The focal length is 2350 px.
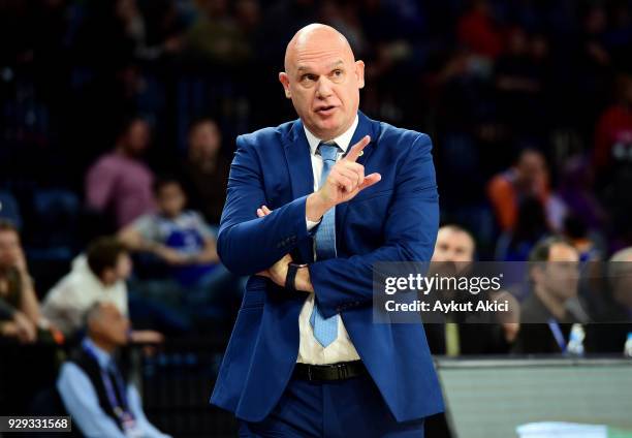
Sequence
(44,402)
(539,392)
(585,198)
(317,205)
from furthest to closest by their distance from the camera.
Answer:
(585,198), (44,402), (539,392), (317,205)

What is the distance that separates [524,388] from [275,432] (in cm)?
234

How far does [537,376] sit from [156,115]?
478 inches

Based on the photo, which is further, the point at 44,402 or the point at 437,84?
the point at 437,84

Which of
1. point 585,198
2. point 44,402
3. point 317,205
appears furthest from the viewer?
point 585,198

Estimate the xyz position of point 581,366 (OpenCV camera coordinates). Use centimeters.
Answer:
(101, 56, 892)

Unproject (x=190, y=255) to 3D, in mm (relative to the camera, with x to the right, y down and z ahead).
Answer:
(-973, 284, 18234)

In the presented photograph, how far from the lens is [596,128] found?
2412 centimetres

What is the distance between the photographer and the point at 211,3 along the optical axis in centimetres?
2233

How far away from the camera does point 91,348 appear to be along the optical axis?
14.0m

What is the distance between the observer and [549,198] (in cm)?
2209

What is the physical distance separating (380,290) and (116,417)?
271 inches

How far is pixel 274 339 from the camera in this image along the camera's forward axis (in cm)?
668

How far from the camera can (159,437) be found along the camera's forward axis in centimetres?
1351

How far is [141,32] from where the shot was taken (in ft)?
68.1

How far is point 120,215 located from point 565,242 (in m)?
5.21

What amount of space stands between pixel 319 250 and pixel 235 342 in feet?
1.20

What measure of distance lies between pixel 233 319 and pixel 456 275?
10531mm

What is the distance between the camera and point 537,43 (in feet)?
84.1

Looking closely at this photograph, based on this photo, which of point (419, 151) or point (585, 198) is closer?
point (419, 151)

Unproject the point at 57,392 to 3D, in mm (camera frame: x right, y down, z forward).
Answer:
(-1488, 995, 13523)

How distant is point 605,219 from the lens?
22250mm

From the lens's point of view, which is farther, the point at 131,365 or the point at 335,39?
the point at 131,365
